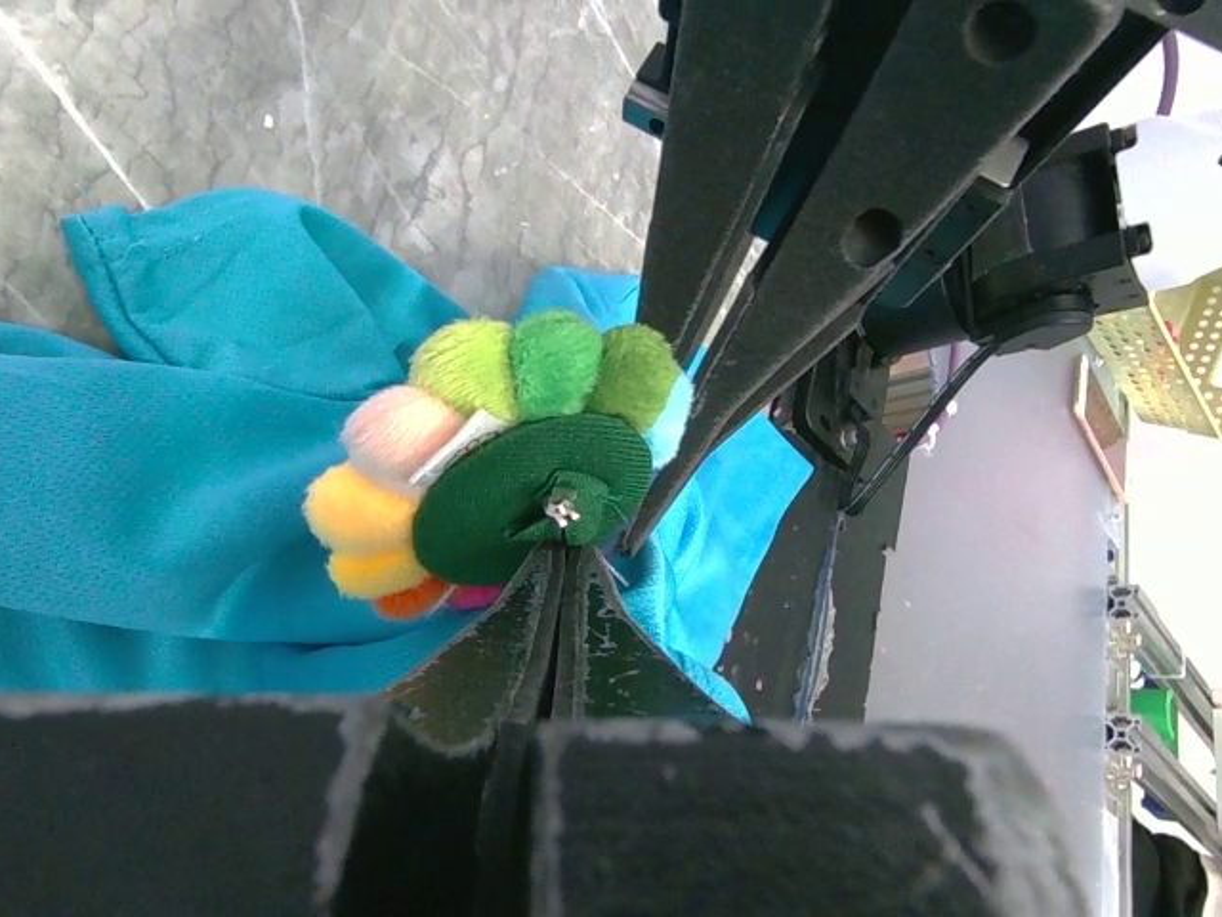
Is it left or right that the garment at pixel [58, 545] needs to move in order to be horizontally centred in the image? right
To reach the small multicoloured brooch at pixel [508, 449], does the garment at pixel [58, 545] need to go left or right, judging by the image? right
